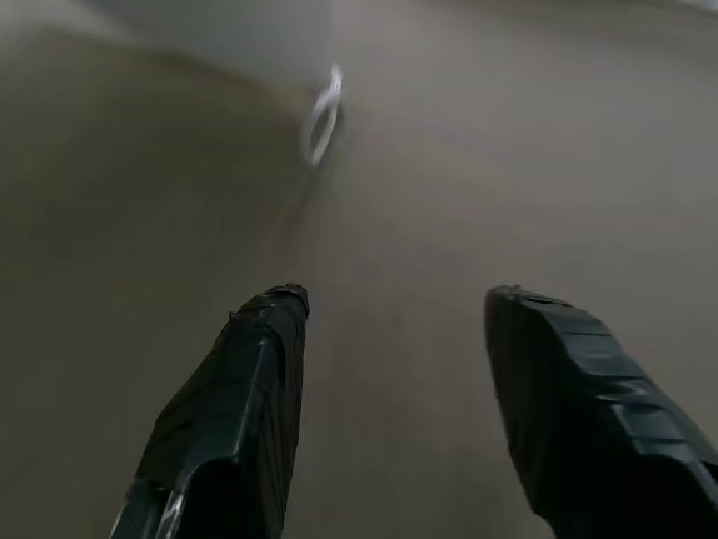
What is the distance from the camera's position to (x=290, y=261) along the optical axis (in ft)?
0.512

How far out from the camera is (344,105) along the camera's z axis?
0.638 feet

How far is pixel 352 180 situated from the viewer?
175 millimetres

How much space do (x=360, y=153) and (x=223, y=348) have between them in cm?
12.7

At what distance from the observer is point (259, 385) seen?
6.2 centimetres

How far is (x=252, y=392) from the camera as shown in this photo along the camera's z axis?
0.061m

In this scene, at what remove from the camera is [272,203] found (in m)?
0.172

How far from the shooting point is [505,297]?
8.9 centimetres

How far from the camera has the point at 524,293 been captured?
0.296 feet

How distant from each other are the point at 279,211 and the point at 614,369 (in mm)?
126

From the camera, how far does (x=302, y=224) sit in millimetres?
166

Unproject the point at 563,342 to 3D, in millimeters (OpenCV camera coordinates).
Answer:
(28, 10, 69)

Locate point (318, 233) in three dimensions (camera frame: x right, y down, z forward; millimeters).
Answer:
(-14, -12, 163)

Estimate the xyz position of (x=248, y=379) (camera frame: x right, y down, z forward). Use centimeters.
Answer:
(-1.4, 1.4, 6.3)
